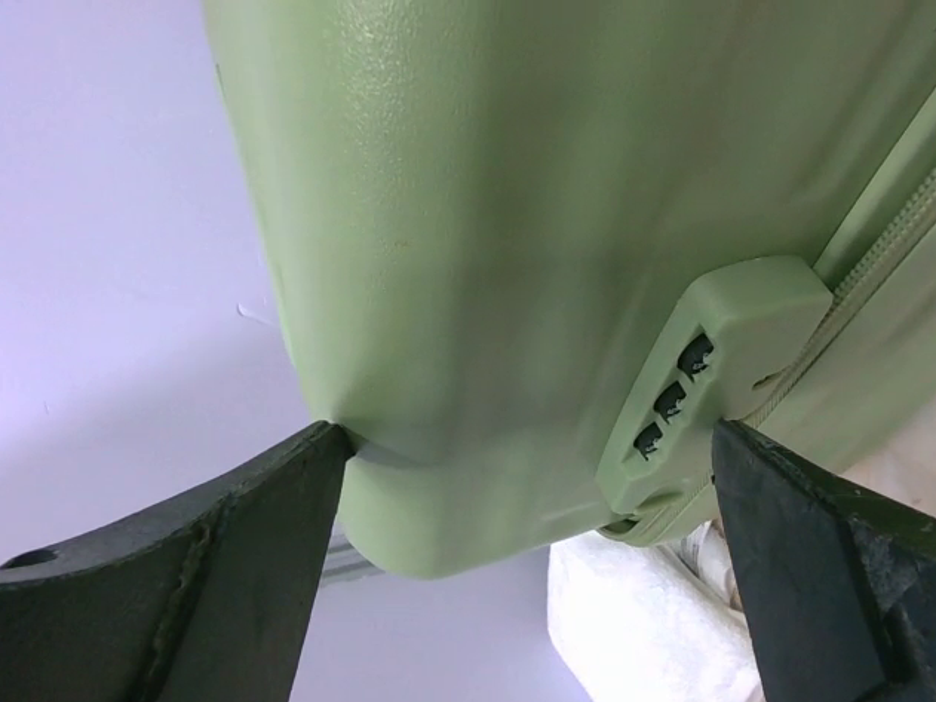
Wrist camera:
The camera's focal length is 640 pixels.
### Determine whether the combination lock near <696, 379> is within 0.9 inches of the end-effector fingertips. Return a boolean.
False

